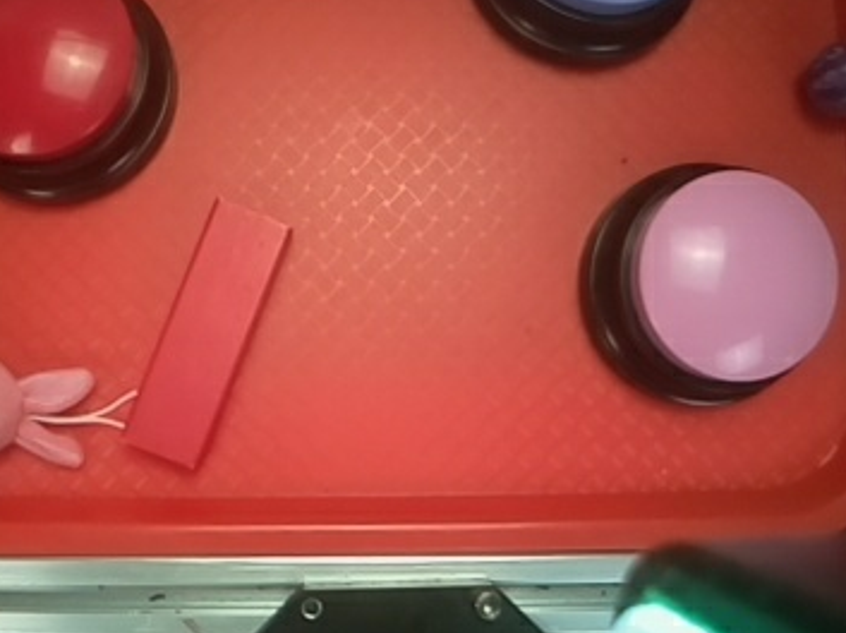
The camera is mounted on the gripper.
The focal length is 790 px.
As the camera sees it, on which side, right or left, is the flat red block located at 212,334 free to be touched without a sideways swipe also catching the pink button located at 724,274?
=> Left.
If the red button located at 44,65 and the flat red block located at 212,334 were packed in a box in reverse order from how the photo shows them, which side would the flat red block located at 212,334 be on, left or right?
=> Left.
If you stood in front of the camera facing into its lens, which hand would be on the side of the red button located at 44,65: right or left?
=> Right.
